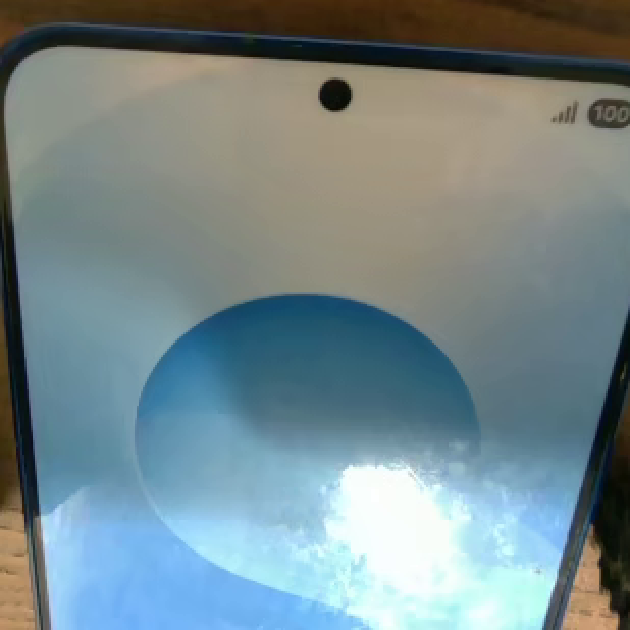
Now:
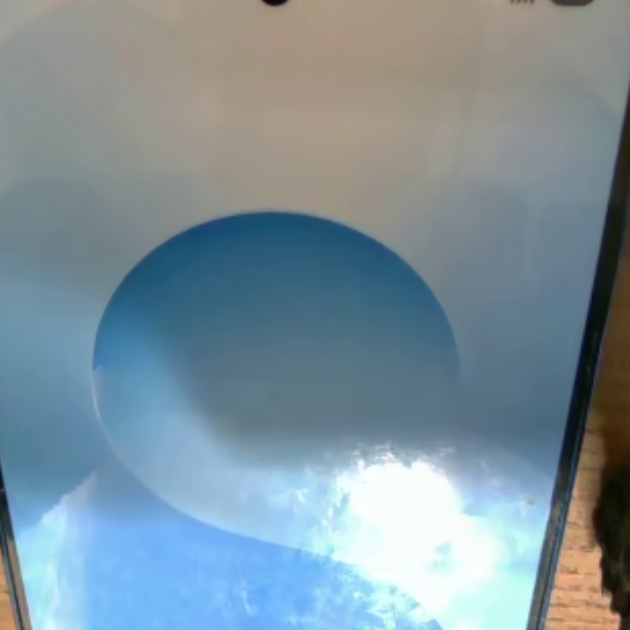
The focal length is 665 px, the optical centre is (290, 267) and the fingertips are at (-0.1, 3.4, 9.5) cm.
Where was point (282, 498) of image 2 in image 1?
[304, 553]
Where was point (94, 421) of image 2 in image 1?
[129, 454]
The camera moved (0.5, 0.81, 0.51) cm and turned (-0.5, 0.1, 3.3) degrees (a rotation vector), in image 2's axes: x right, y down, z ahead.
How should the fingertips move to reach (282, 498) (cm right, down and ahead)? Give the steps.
Same point in image 1: (304, 553)
Lens distortion: small
Corrected for the turn = (304, 553) rotated by (0.5, -0.1, -3.3) degrees = (319, 545)
Shift in y = 545 - 498 = 47 px
Pixels from centre = 545 - 267 = 278 px
Depth = (focal length * move down - pixels from centre * move ahead) / shift = (665 * 0.81 - 278 * 0.51) / 47 = (538.65 - 141.78) / 47 = 396.87 / 47 = 8.4 cm
Right of the camera = (x - centre x) * depth / focal length = (282 - 290) * 8.4 / 665 = -0.1 cm
Down from the camera = (y - centre y) * depth / focal length = (498 - 267) * 8.4 / 665 = 2.9 cm
From the fingertips = (right, down, depth) - fingertips = (-0.1, 2.9, 8.4) - (-0.1, 3.4, 9.5) = (0.0, -0.5, -1.1) cm
Between the fingers? yes
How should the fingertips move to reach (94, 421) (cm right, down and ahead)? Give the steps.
Same point in image 1: (129, 454)
Lens distortion: small
Corrected for the turn = (129, 454) rotated by (0.5, -0.1, -3.3) degrees = (139, 457)
Shift in x = 139 - 94 = 45 px
Pixels from centre = 139 - 290 = -151 px
Depth = (focal length * move right - pixels from centre * move ahead) / shift = (665 * 0.5 - (-151) * 0.51) / 45 = (332.5 - (-77.01)) / 45 = 409.51 / 45 = 9.1 cm
Right of the camera = (x - centre x) * depth / focal length = (94 - 290) * 9.1 / 665 = -2.7 cm
Down from the camera = (y - centre y) * depth / focal length = (421 - 267) * 9.1 / 665 = 2.1 cm
From the fingertips = (right, down, depth) - fingertips = (-2.7, 2.1, 9.1) - (-0.1, 3.4, 9.5) = (-2.6, -1.3, -0.4) cm
Between the fingers? maybe
